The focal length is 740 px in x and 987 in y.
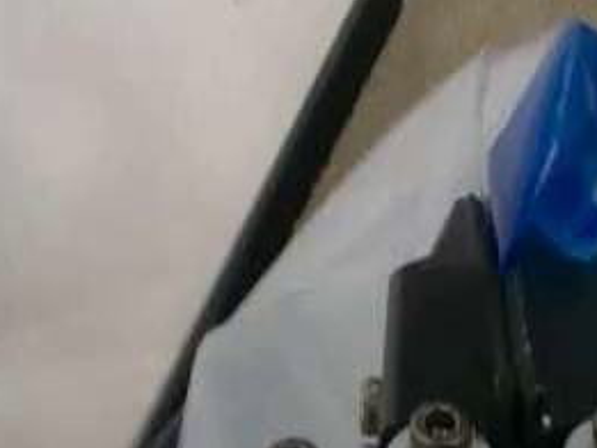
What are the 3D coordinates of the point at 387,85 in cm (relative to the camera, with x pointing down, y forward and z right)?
(-9.4, 67.3, 8.4)

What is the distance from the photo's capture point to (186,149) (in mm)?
537

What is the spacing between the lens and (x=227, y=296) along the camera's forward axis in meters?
0.587

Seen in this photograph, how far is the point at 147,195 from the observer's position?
0.517 m

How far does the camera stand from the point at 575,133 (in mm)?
118

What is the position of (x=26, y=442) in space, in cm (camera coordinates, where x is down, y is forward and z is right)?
(10.0, 47.6, -16.1)

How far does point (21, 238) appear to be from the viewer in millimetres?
452

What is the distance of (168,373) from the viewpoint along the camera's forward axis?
555 mm

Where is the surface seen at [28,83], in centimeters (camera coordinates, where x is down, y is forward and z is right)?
(-5.8, 44.0, -14.6)

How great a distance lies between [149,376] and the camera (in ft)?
1.778

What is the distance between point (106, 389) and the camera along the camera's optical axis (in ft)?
1.693

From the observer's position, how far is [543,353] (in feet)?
0.319
